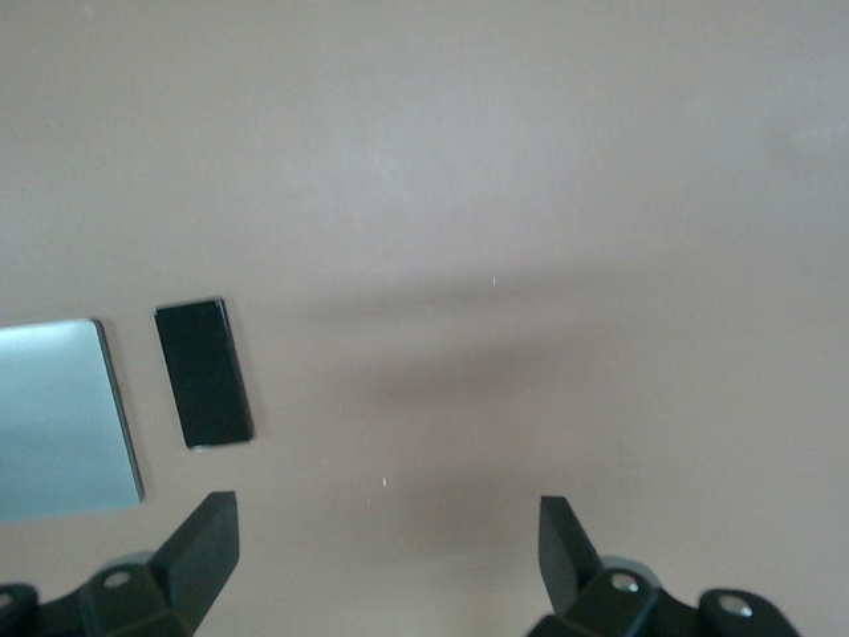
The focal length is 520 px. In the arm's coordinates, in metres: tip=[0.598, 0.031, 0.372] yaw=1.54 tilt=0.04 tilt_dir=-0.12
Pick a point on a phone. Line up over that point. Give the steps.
Phone: at (195, 337)
Where the gripper would land: (415, 321)
Offset right in the picture ≈ -0.228 m
Offset up in the picture ≈ -0.013 m
Picture right, in the arm's axes = (cos(yaw), sin(yaw)) = (cos(1.54), sin(1.54)) = (0.031, 1.000)
Picture up, in the arm's axes = (-sin(yaw), cos(yaw)) = (-1.000, 0.031)
Move = offset right × picture right + offset up × picture up = -0.228 × (0.031, 1.000) + (-0.013) × (-1.000, 0.031) = (0.006, -0.228) m
New position = tip + move = (0.598, 0.031) + (0.006, -0.228) = (0.604, -0.197) m
Distance to move = √(0.006² + (-0.228)²) = 0.228 m
Lined up already (within 0.02 m)? 0.228 ≥ 0.02, so no
